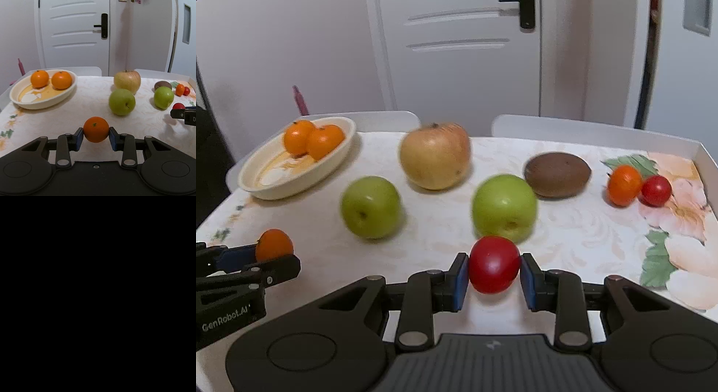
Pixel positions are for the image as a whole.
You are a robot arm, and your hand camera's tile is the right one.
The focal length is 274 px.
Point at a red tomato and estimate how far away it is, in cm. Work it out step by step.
Position in the image: (494, 264)
Edges: (494, 236), (494, 293)
Span in pixels = 293 − 236 = 57 px
Actual span ≈ 3.0 cm
Distance = focal length × actual span ÷ span in pixels = 274 × 3.0 ÷ 57 = 14.4 cm
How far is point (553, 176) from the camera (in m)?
0.241
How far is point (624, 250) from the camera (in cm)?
20.4
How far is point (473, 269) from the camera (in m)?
0.135
